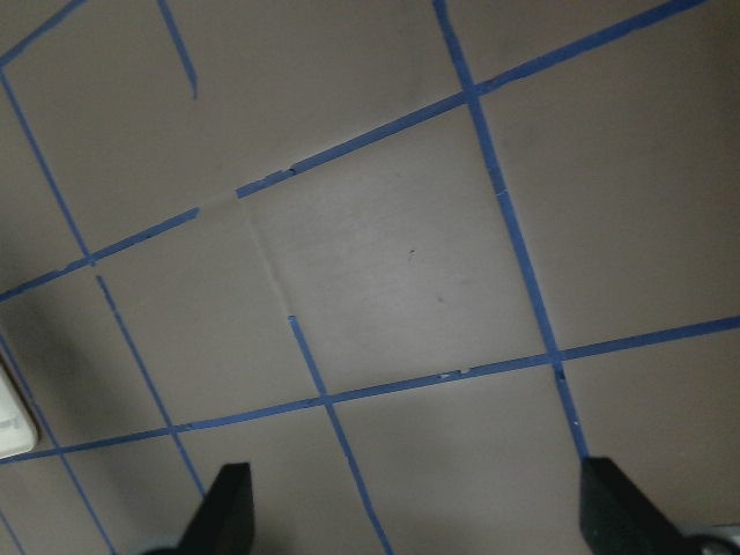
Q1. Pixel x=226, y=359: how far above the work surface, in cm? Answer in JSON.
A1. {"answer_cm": 0.0}

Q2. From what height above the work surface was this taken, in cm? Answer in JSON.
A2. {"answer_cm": 46.0}

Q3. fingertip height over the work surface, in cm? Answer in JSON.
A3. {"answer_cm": 33.3}

